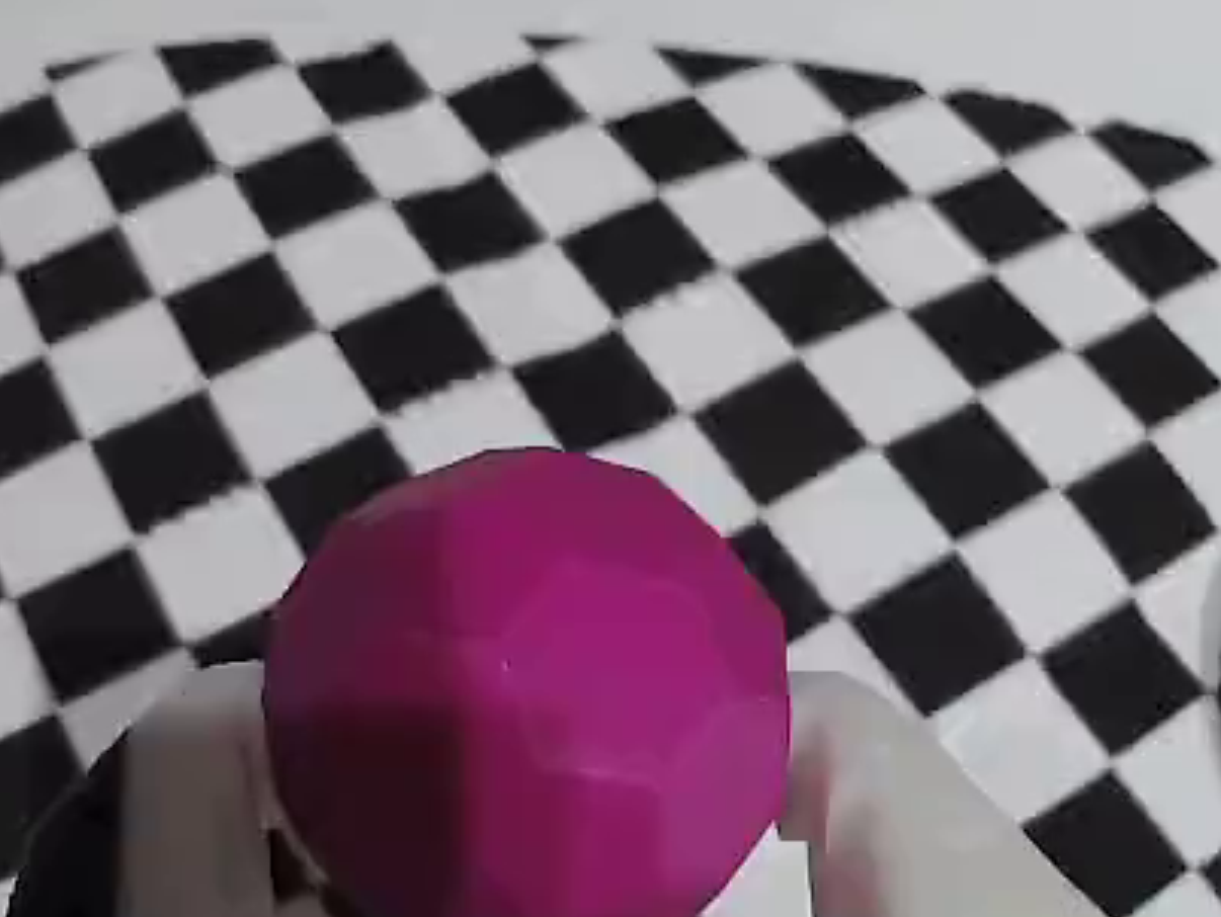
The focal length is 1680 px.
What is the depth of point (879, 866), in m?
0.097
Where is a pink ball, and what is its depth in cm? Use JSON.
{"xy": [533, 696], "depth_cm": 10.4}
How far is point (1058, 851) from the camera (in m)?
0.210
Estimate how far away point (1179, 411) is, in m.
0.255
